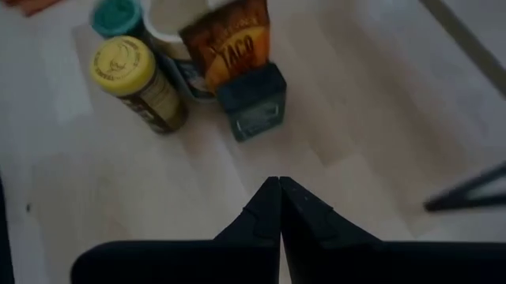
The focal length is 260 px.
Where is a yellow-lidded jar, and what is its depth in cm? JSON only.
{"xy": [127, 75], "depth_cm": 19.7}
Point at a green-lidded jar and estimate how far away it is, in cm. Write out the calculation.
Position in the image: (116, 14)
Edges: (90, 19), (141, 19)
Size in the image = 141 - 90 = 51 px
True size ≈ 4.6 cm
Depth = focal length × true size / size in the image = 260 × 4.6 / 51 = 23.5 cm
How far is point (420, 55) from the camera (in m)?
0.32
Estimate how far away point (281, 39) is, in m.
0.33
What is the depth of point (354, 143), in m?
0.28
